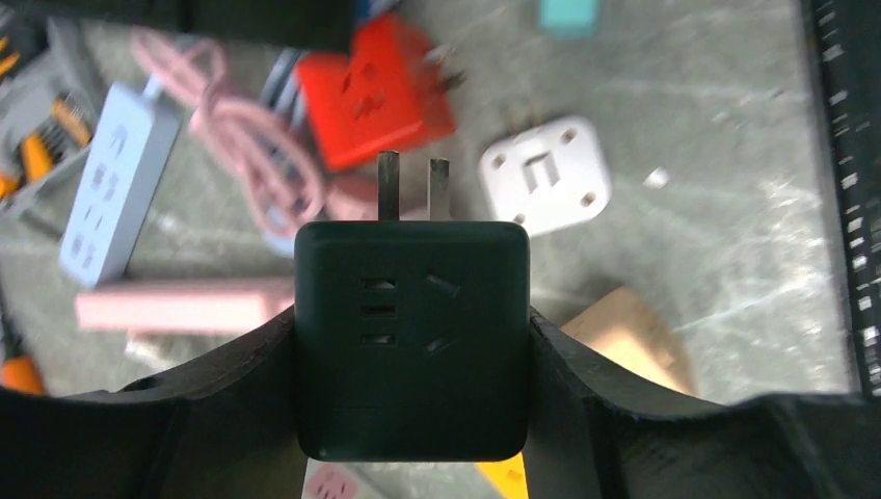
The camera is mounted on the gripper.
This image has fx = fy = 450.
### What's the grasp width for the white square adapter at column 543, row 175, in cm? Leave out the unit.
6.6

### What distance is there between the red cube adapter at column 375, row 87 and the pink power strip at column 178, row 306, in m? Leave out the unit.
0.217

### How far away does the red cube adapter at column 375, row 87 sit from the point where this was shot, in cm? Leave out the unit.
22.2

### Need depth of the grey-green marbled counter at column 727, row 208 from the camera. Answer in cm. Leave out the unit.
23.9

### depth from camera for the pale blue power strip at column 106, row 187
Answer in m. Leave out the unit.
0.341

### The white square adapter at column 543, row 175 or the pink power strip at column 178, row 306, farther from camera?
pink power strip

